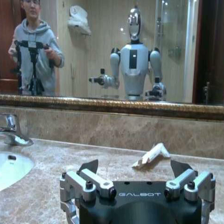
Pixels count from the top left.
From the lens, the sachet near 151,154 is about 0.57 m away.
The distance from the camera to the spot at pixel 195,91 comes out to 1.46 m.
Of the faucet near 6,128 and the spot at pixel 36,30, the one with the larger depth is the spot at pixel 36,30.
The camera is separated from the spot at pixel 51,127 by 0.82 m.
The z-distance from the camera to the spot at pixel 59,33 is 2.10 m.
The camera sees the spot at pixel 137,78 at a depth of 1.40 m.
